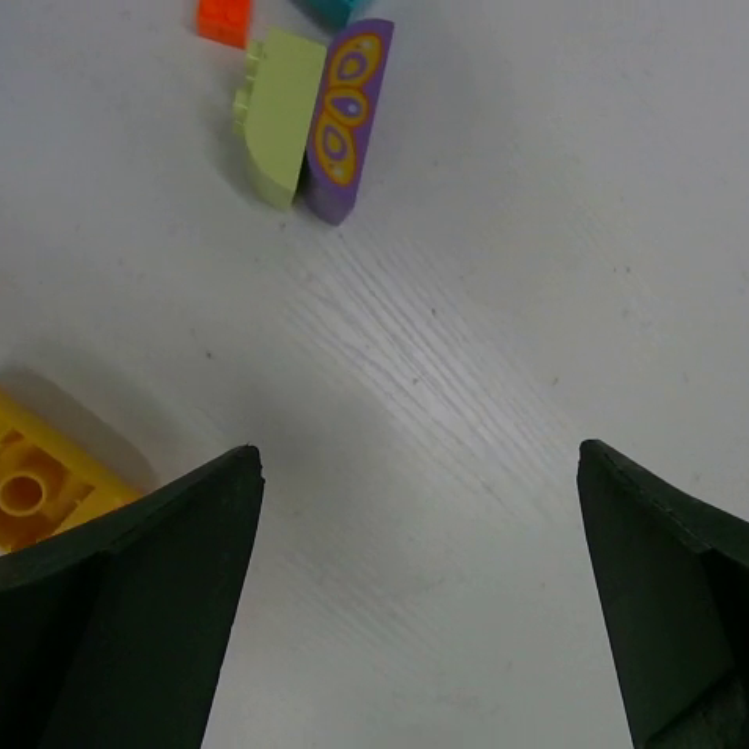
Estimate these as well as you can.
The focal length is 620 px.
Suppose something hits the lime-green brick @ column 284, row 121 on the side next to the yellow brick @ column 22, row 482. Does the lime-green brick @ column 284, row 121 move right or left in the image?
(a) left
(b) right
Answer: b
Suppose someone at the camera is told the yellow brick @ column 22, row 482 is leftward of the purple curved tile @ column 347, row 113. Were they told the truth?
(a) no
(b) yes
Answer: b
Trimming the image upward from its lower edge, which of the yellow brick @ column 22, row 482 or the lime-green brick @ column 284, row 121 is the first to be trimmed off?
(a) the lime-green brick
(b) the yellow brick
Answer: b
